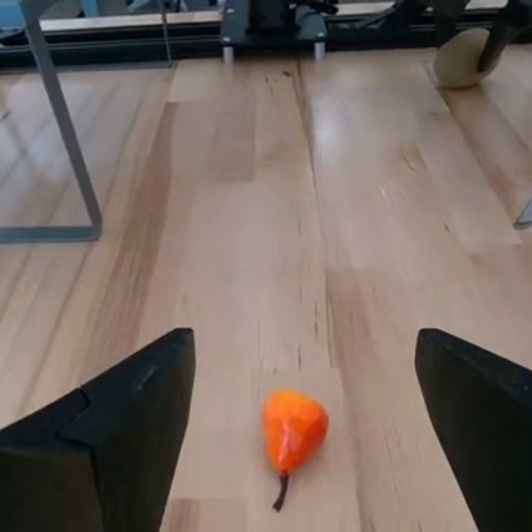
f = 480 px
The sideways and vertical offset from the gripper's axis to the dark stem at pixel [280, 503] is 0.4 centimetres to the left and 10.8 centimetres down.
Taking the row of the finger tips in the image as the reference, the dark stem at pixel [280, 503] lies below it.
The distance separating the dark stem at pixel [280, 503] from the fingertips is 12.5 centimetres.
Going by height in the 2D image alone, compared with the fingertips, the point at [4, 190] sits higher.
